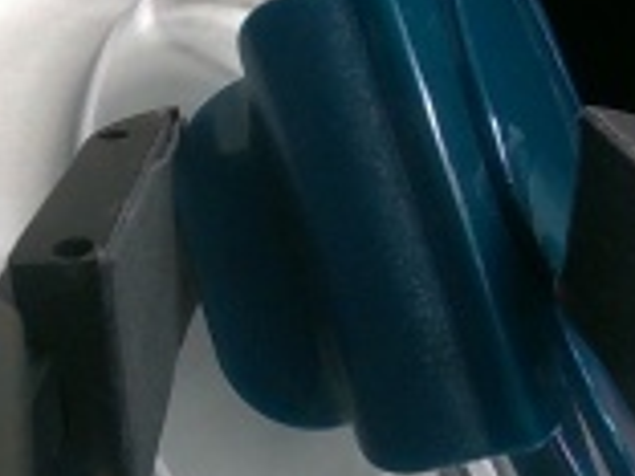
Query: Give an estimate of the distance between the spot at (514, 380) and the blue clip near (384, 250).
Result: Looks like 2.1 cm.
Query: I want to know how far the blue clip near (384, 250) is from the camera.
Result: Approximately 9.5 cm.
Query: Depth to the spot at (510, 441), please.
Result: Estimated at 9.9 cm.
Query: Judging from the image, how far is the spot at (510, 441) from the spot at (229, 189)?
Result: The distance is about 4.4 cm.
Query: I need the actual distance from the spot at (91, 364) to the spot at (54, 254), not the on-screen one.
Result: Roughly 1.1 cm in a straight line.
Query: What's the distance to the spot at (514, 380) from the camera position?
Result: I'd estimate 9.9 cm.
Query: Would you say the spot at (266, 246) sits under 22 cm away from the camera? Write 1 for yes and 0 for no.
Result: 1
Query: Find the depth of the spot at (91, 364).
Result: Depth: 8.1 cm.
